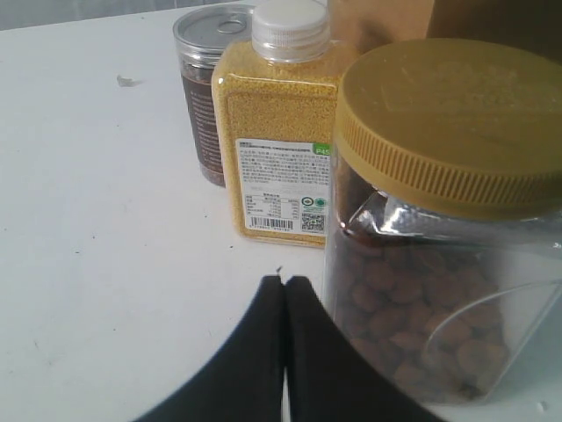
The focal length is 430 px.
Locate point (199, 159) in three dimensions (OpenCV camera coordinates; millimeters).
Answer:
(-65, -26, 354)

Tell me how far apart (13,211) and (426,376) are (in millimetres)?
318

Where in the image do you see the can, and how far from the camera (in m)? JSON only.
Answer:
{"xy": [201, 97], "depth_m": 0.299}

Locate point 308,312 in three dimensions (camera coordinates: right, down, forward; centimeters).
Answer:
(0.6, 2.6, 9.4)

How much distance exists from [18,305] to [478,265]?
268 mm

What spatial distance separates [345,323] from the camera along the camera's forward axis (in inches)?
7.57

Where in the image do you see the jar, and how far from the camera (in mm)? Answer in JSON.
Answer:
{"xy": [439, 264], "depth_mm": 153}

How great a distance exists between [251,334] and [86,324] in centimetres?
21.7

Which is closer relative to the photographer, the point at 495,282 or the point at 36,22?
the point at 495,282

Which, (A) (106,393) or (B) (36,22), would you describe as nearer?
(A) (106,393)

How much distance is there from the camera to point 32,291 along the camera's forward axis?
0.284m

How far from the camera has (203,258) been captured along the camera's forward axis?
0.985 ft

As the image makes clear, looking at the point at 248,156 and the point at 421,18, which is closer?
the point at 421,18

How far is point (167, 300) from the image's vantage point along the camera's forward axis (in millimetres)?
275

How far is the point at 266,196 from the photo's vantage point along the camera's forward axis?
273 mm

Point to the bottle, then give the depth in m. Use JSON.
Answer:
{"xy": [277, 149], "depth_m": 0.245}

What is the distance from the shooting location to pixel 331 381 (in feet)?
0.229

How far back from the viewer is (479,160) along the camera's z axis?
125mm

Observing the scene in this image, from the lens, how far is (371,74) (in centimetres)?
16.5

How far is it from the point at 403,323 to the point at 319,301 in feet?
0.311
